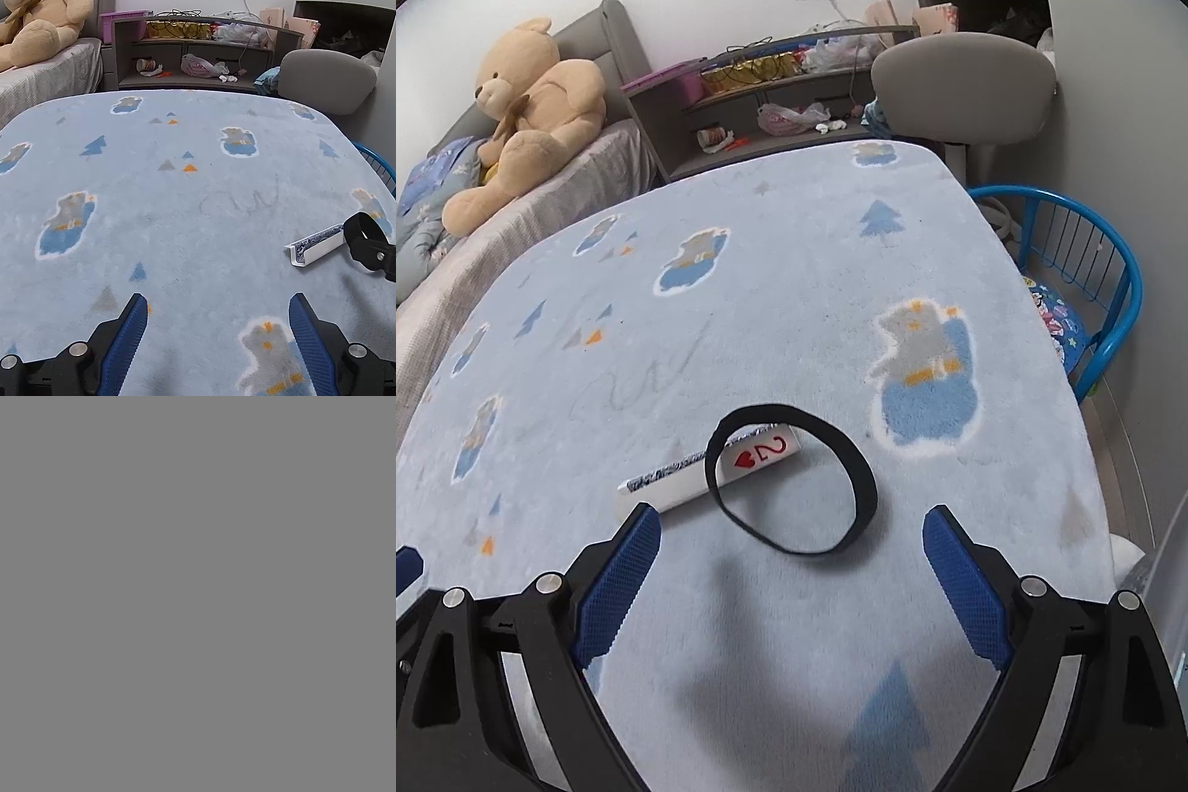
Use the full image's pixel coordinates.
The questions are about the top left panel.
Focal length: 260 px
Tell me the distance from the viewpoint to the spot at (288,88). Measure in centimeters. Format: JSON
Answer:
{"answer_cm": 75.3}
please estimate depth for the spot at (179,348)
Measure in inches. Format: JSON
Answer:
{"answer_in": 5.7}
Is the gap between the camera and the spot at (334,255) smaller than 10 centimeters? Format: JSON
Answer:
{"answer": false}
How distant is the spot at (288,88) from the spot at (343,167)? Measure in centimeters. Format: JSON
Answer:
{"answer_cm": 53.3}
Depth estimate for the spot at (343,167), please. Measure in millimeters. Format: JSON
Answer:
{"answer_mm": 333}
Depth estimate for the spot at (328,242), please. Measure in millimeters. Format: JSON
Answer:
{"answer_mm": 199}
